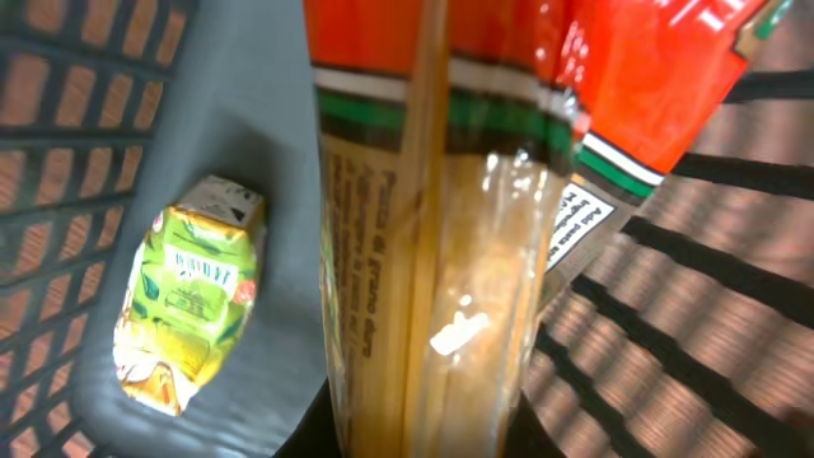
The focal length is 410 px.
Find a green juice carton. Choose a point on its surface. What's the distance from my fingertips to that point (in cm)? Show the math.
Where the fingertips would meet: pixel (404, 376), depth ≈ 9.5 cm
Green juice carton: pixel (191, 293), depth ≈ 22.0 cm
Forward = object depth − fingertip depth = 22.0 − 9.5 = 12.5 cm
Right of the fingertips ≈ -11.5 cm
Down from the fingertips ≈ 0.0 cm
Straight-line distance = √(forward² + right² + down²) = √(12.5² + (-11.5)² + 0.0²) = 17.0 cm
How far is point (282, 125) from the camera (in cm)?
24.3
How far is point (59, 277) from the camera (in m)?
0.224
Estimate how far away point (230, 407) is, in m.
0.297
